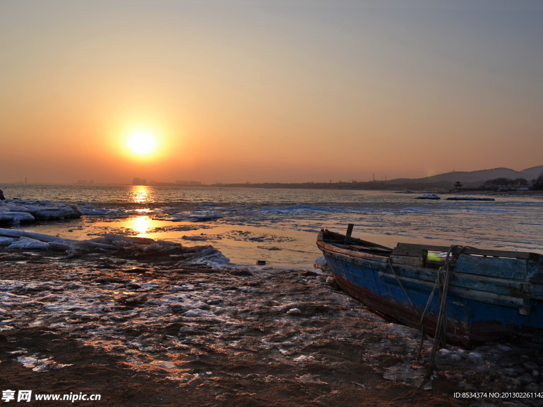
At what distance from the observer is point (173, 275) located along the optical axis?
9.76 meters

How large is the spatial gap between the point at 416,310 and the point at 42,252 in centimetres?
1273

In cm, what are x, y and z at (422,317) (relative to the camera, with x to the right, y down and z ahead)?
(220, 166, 516)

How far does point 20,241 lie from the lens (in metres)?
13.9

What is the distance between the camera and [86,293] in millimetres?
7718

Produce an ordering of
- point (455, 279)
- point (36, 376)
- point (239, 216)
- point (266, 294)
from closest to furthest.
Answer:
1. point (36, 376)
2. point (455, 279)
3. point (266, 294)
4. point (239, 216)

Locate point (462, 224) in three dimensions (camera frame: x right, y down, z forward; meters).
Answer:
(13.37, 1.51, 24.87)

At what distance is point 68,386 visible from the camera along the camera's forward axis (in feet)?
13.1

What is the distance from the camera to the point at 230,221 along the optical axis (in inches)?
1127

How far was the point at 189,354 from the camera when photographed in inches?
193

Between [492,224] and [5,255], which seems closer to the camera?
[5,255]

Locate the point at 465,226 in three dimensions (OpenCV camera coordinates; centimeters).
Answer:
(1293, 155, 2360)

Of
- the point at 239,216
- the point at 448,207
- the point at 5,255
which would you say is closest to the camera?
the point at 5,255

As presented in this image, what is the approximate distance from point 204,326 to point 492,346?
4.37 metres

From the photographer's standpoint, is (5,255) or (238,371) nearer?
(238,371)

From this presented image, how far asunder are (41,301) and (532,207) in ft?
193

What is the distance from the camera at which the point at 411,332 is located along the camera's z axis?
5.88 metres

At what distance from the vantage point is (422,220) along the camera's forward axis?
28.8 m

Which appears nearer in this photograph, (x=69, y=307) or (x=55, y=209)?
(x=69, y=307)

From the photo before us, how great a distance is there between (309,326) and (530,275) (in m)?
3.32

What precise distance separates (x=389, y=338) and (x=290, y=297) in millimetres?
2608

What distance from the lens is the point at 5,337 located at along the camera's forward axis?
5.23 metres

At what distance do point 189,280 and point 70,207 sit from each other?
89.0ft
